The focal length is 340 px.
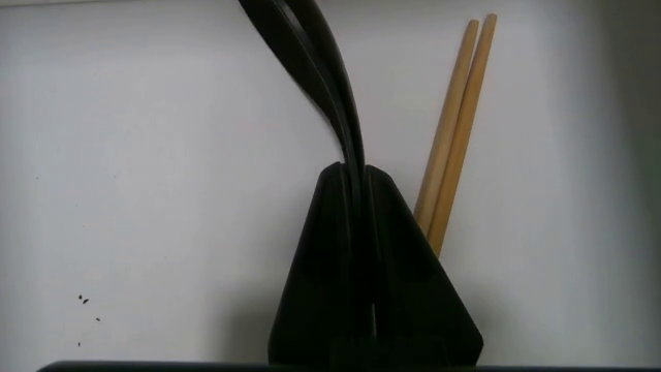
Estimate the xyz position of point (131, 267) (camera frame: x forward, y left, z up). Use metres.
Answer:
(0.132, 0.077, -0.032)

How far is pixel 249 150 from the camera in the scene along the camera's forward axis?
0.14 metres

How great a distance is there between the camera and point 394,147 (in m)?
0.14

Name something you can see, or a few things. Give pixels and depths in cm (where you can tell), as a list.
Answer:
- thin black utensil (309, 52)
- white drawer floor (155, 155): 13.7 cm

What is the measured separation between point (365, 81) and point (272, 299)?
9.7 centimetres

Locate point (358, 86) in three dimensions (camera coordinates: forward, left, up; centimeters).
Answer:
(14.3, -1.3, 4.2)

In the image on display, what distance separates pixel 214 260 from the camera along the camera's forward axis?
136 millimetres

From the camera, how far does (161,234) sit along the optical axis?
13.5cm

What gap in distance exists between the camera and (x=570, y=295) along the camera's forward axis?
0.14 meters

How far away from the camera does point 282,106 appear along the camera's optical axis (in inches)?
5.52

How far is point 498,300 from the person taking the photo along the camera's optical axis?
0.14m

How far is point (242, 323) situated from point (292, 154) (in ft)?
0.23

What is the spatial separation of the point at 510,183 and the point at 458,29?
7.1cm

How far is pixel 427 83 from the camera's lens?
14.5 centimetres
